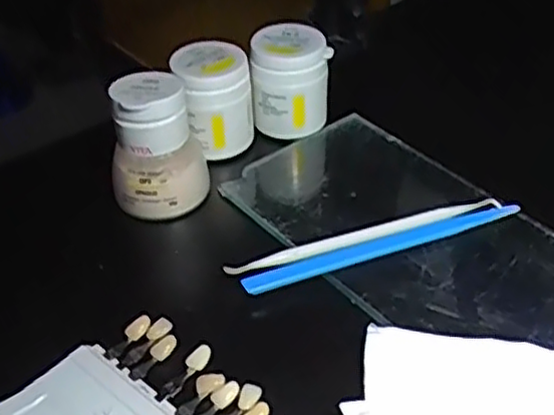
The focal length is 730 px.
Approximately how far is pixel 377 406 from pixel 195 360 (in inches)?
2.94

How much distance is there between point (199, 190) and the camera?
0.367 m

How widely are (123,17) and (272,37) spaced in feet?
1.109

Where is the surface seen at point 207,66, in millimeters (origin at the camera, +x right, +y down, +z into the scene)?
(-36, -72, 371)

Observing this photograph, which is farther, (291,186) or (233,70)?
(291,186)

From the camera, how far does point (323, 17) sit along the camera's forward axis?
48.1 cm

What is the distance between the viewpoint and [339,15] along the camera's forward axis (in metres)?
0.476

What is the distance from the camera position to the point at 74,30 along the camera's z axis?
793 millimetres

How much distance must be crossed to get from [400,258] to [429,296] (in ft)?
0.077

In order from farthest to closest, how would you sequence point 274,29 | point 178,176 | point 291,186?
point 291,186 > point 274,29 > point 178,176

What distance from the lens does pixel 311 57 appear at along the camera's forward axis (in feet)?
1.265

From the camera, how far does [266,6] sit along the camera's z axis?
0.775 meters

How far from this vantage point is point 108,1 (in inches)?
26.07

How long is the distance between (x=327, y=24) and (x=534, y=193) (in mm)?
280

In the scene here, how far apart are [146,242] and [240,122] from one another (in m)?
0.083

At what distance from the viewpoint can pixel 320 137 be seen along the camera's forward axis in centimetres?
41.8

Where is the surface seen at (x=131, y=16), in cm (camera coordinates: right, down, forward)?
(-13.9, -18.4, 69.3)

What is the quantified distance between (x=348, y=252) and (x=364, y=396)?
0.268 ft

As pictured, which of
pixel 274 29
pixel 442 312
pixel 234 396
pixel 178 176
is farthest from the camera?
pixel 274 29

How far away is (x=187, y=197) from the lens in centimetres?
36.2

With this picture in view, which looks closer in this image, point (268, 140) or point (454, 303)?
point (454, 303)

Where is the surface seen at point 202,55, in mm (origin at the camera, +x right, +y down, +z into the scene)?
(-39, -80, 379)
